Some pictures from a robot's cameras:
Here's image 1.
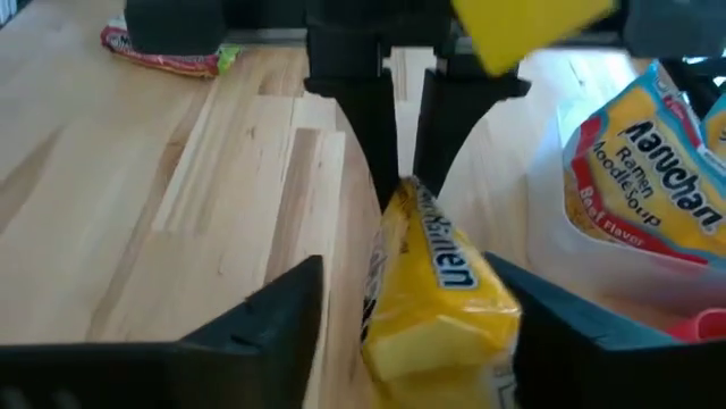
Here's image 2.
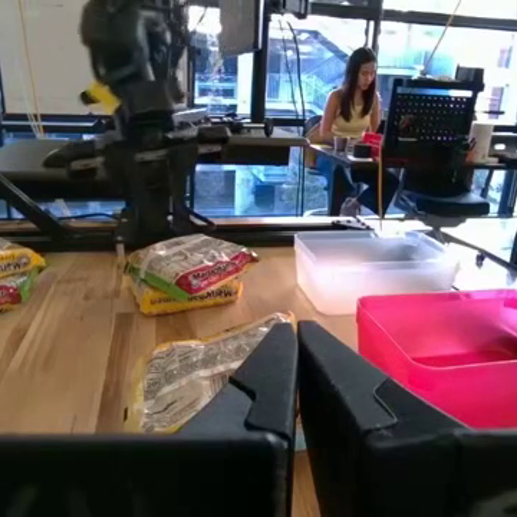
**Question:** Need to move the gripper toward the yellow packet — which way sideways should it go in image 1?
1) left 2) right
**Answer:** 2) right

